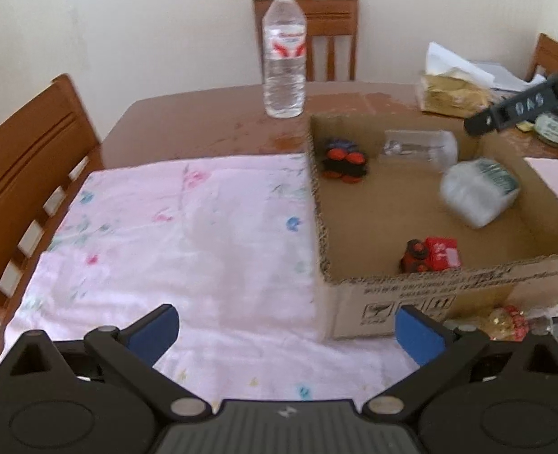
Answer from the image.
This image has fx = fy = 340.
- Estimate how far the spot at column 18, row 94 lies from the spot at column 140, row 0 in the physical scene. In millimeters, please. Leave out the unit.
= 761
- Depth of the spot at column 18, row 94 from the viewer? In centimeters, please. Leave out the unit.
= 113.7
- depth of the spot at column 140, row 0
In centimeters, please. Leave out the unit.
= 97.2
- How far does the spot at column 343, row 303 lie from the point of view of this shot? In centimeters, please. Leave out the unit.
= 20.7
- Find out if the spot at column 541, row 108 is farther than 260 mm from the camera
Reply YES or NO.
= NO
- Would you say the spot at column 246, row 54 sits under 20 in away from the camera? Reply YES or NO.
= NO
